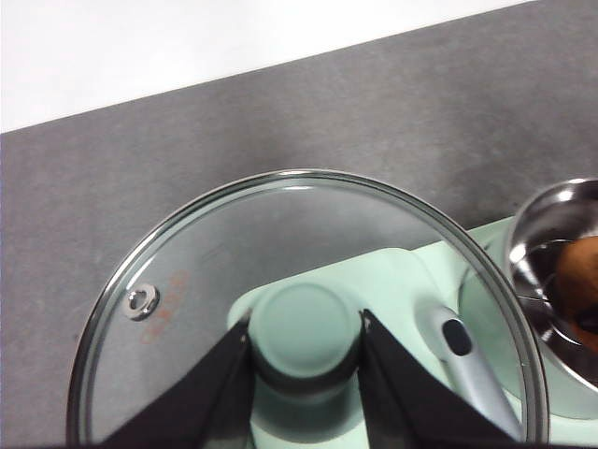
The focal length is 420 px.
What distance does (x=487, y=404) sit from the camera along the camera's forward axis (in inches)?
7.75

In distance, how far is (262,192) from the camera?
0.183 meters

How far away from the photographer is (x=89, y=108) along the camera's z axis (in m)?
0.515

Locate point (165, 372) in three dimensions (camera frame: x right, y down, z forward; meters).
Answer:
(-0.051, 0.054, 0.156)

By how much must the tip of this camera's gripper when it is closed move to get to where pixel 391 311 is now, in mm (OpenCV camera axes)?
(41, 12, 82)

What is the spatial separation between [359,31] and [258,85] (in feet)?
0.499

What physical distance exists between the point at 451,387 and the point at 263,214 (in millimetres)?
127

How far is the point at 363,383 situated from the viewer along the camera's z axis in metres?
0.108

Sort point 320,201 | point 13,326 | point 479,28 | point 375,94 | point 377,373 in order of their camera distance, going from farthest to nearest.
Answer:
point 479,28 → point 375,94 → point 13,326 → point 320,201 → point 377,373

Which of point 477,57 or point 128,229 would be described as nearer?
point 128,229

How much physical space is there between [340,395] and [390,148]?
0.416m

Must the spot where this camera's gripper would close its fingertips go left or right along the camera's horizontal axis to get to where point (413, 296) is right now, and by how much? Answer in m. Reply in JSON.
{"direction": "right", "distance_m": 0.059}

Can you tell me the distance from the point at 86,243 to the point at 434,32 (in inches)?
20.04

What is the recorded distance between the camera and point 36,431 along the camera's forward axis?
1.176 ft

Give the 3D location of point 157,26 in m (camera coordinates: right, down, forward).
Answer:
(-0.157, -0.210, 0.451)

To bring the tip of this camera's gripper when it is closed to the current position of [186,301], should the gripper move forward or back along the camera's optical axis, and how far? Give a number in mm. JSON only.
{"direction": "forward", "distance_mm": 44}

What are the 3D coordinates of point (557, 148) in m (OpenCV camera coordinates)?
(0.290, -0.089, 0.493)

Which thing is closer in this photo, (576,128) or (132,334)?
(132,334)

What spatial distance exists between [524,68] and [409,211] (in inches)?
18.93

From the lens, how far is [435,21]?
1.919 feet

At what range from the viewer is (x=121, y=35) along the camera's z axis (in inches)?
17.54

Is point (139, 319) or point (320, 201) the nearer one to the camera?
point (139, 319)

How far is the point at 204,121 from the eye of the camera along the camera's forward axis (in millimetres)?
512

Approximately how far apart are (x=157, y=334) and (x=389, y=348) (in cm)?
9.9

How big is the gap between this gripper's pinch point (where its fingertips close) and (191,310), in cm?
6.3

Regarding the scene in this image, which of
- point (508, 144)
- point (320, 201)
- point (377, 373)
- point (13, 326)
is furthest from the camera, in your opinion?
point (508, 144)

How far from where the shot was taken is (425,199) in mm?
462
